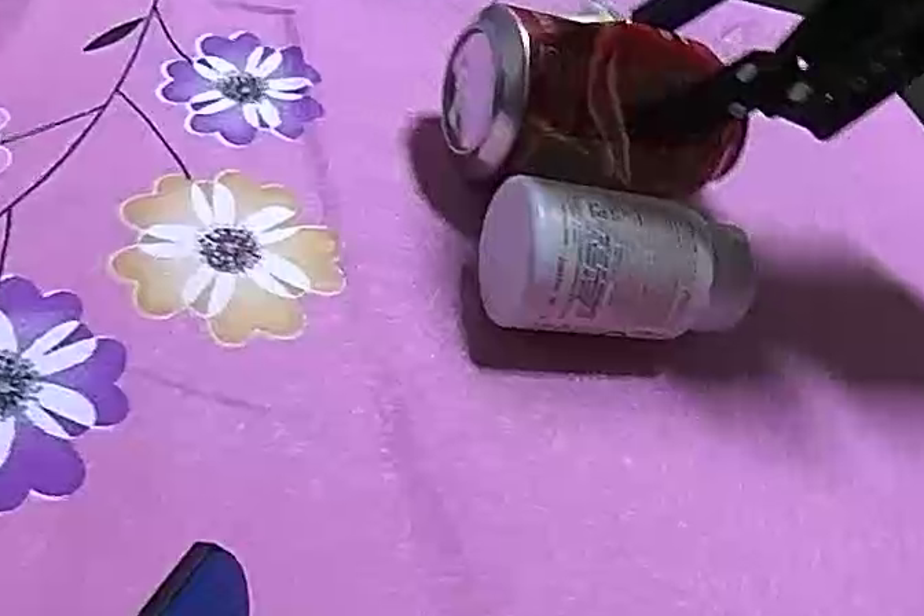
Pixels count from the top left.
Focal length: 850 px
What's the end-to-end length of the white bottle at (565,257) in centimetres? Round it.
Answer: 9
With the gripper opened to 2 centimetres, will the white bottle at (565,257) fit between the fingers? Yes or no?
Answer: No
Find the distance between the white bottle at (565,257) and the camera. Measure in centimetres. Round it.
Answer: 25
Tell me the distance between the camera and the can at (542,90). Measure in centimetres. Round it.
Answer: 28
